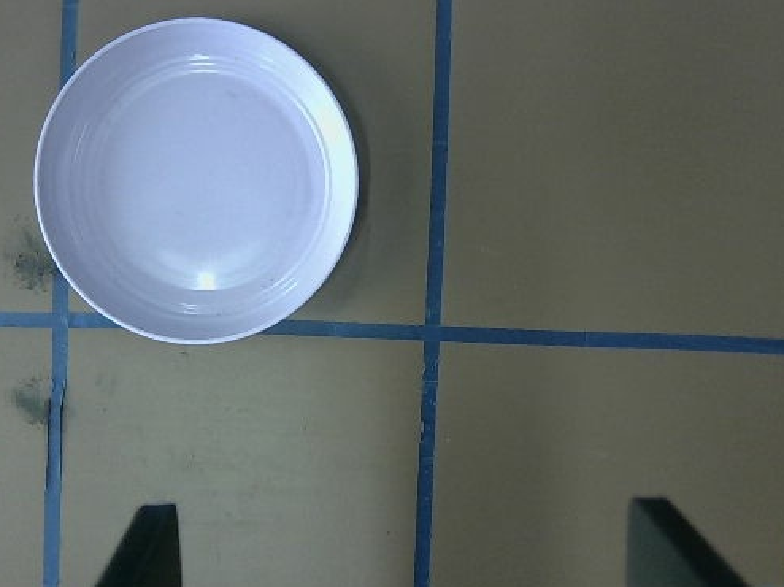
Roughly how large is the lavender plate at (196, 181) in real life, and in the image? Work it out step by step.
Actual size ≈ 19.7 cm
Opposite edges: (196, 18), (196, 343)
Apparent size = 343 - 18 = 325 px
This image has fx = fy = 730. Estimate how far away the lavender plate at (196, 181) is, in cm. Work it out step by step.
Depth = focal length * actual size / apparent size = 730 * 19.7 / 325 = 44.2 cm
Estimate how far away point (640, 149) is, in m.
0.463
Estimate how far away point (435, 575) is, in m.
0.469
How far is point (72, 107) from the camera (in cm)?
45.0
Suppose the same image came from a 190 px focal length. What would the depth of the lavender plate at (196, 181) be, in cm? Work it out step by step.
Depth = focal length * actual size / apparent size = 190 * 19.7 / 325 = 11.5 cm
